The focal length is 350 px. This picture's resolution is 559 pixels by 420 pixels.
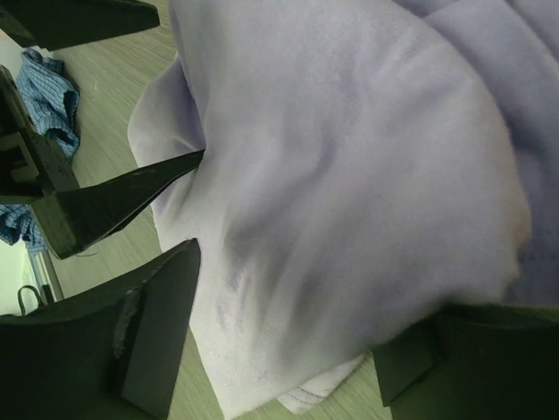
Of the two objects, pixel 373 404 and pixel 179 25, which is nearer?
pixel 373 404

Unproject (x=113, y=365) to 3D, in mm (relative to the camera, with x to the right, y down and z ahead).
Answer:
(-37, 34, 77)

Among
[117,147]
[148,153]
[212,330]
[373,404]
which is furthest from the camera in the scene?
[117,147]

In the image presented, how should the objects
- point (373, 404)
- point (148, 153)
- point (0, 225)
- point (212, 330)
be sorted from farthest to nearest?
point (0, 225)
point (148, 153)
point (212, 330)
point (373, 404)

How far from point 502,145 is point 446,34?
0.180 feet

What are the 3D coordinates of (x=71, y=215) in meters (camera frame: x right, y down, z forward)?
(-0.074, 0.002, 0.124)

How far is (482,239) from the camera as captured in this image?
81mm

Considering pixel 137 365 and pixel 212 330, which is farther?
pixel 212 330

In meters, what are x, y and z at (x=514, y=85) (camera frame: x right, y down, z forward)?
(0.073, -0.039, 0.107)

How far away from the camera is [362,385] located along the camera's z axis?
6.05 inches

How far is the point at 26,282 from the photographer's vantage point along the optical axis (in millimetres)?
710

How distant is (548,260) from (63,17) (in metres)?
0.229

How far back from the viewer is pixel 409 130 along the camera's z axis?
0.323ft

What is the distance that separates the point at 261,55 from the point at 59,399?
0.413ft

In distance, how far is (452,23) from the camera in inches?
4.58

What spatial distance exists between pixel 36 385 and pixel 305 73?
113 millimetres

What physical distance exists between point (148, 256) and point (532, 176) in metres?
0.289

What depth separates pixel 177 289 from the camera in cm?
12.0

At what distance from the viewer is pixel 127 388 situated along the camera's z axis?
0.272ft

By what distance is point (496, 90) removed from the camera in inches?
4.31

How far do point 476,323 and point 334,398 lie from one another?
12.4cm

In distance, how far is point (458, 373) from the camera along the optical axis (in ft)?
0.213

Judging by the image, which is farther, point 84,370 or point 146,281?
point 146,281
